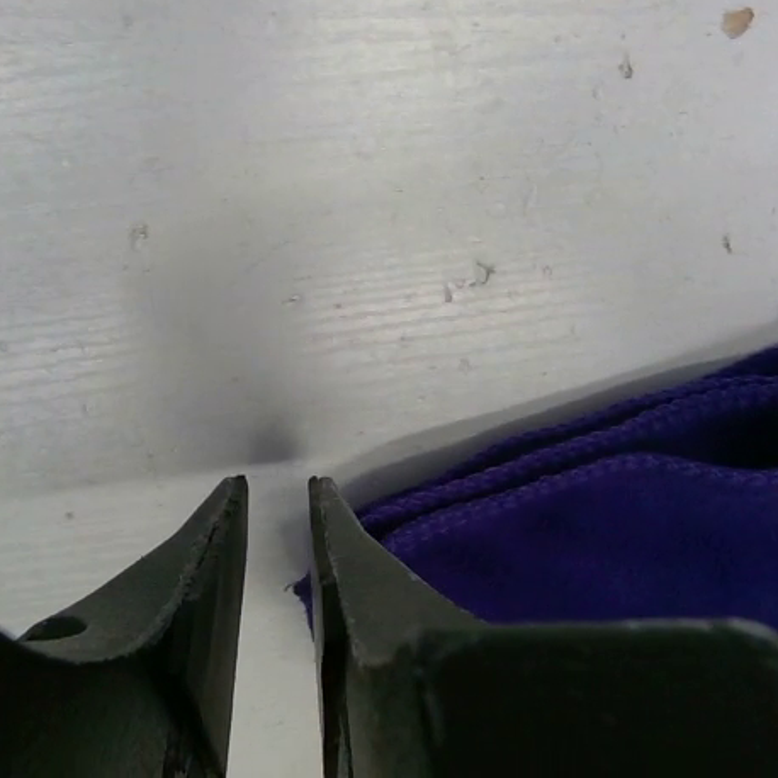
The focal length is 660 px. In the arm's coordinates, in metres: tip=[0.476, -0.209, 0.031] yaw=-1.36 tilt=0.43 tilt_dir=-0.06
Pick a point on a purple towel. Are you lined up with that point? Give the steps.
Purple towel: pixel (692, 498)
Spot straight below the gripper: (275, 453)
Gap right in the image ≈ 0.102 m
Gap up in the image ≈ -0.012 m
Image right, in the arm's axes = (cos(yaw), sin(yaw)) = (cos(-1.36), sin(-1.36)) = (0.209, -0.978)
Image up, in the arm's axes = (-sin(yaw), cos(yaw)) = (0.978, 0.209)
Move = gap right * image right + gap up * image up = 0.102 * (0.209, -0.978) + (-0.012) * (0.978, 0.209) = (0.010, -0.102) m
New position = tip + move = (0.476, -0.209) + (0.010, -0.102) = (0.486, -0.311) m
Distance to move = sqrt(0.010^2 + (-0.102)^2) = 0.102 m
Lined up (within 0.02 m)? 0.102 >= 0.02, so no
